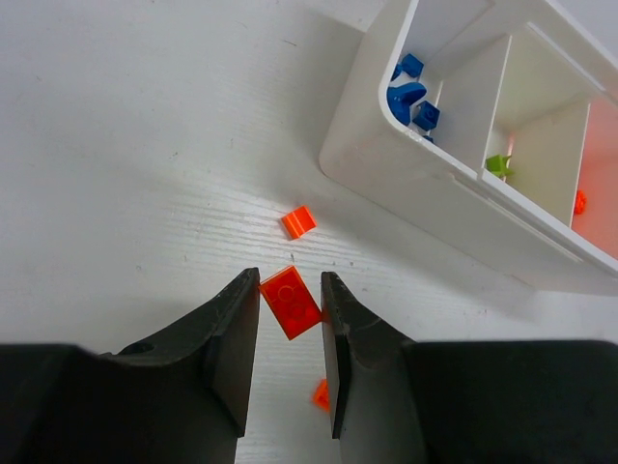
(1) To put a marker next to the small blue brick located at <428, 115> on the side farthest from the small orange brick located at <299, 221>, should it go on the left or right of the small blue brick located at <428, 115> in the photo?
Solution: Right.
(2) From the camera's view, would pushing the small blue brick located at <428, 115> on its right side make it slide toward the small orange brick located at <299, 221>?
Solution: Yes.
